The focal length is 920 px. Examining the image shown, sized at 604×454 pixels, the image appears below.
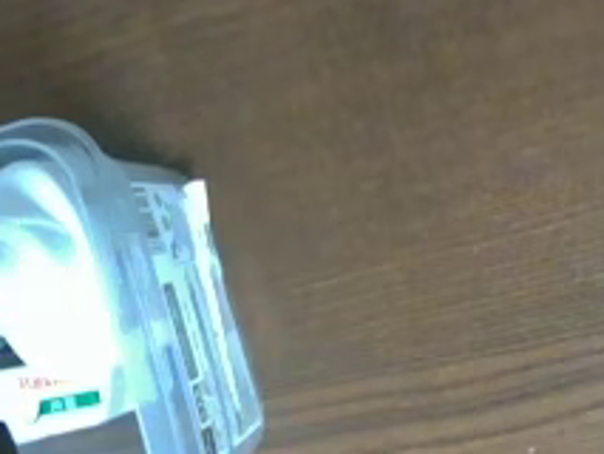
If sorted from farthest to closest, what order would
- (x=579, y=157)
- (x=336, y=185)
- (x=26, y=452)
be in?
(x=336, y=185) → (x=579, y=157) → (x=26, y=452)

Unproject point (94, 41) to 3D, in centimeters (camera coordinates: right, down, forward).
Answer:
(-7.9, -7.3, 37.4)

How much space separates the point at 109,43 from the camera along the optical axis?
372 mm

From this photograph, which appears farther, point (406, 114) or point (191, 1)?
point (191, 1)

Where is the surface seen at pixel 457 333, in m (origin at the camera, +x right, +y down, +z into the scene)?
(0.058, 0.039, 0.338)

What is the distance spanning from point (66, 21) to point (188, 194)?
0.089 metres

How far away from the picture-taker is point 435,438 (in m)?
0.342

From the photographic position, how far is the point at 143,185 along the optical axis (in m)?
0.309

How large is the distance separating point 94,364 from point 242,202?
0.098m

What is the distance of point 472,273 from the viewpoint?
1.100 ft

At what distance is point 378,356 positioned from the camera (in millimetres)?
347

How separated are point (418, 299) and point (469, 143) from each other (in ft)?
0.198

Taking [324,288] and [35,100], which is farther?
[35,100]

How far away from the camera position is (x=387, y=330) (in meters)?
0.345

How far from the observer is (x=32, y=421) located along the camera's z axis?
32.5 cm

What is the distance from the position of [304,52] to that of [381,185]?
0.059 metres

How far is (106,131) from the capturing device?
1.227ft

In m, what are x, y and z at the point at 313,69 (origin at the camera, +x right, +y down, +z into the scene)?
(0.005, -0.060, 0.349)

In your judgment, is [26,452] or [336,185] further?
[336,185]

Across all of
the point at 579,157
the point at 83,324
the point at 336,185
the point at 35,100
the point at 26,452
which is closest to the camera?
the point at 26,452

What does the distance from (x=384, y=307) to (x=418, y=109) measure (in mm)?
75

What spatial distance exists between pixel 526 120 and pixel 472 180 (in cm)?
2.9

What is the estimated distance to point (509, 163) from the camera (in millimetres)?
330
